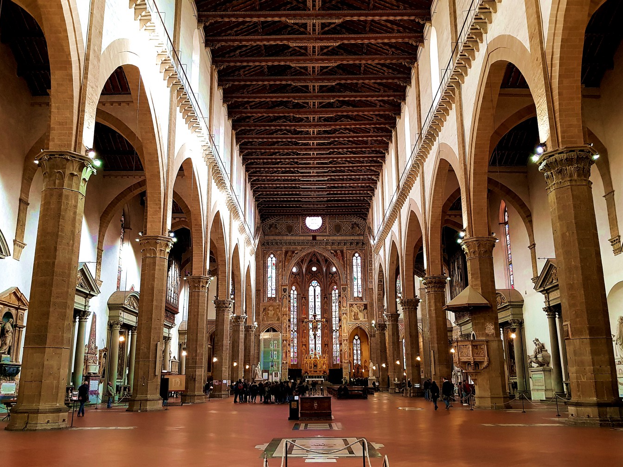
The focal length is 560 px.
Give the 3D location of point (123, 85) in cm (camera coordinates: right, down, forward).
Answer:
(-662, -520, 1987)

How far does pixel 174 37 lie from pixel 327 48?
9182 mm

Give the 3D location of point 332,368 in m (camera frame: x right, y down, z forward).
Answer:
(1.94, 12.74, 53.34)

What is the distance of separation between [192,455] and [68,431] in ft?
14.6

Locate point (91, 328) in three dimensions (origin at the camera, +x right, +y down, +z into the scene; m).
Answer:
(-10.36, 4.46, 26.66)

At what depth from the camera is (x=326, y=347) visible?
5468 centimetres

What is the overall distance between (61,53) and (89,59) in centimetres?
83

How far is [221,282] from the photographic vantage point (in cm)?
3048

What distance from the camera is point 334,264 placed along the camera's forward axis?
50897 millimetres

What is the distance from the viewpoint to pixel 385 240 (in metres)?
39.6

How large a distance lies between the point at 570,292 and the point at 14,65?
19.0 m

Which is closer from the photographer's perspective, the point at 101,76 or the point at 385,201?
the point at 101,76

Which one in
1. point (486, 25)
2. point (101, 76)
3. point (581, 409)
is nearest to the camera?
point (581, 409)

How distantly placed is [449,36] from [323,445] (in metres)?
16.7

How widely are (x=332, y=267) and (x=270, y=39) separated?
33755 mm

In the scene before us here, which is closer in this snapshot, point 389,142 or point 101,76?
point 101,76

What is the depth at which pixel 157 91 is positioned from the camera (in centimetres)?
1860

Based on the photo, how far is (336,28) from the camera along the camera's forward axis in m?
26.3

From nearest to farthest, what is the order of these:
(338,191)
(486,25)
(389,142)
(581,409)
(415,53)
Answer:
(581,409) → (486,25) → (415,53) → (389,142) → (338,191)

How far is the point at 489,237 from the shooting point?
18.1 meters

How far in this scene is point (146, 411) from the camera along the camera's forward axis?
1771 centimetres

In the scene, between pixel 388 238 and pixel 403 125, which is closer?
pixel 403 125

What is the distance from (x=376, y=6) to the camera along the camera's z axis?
24628 mm
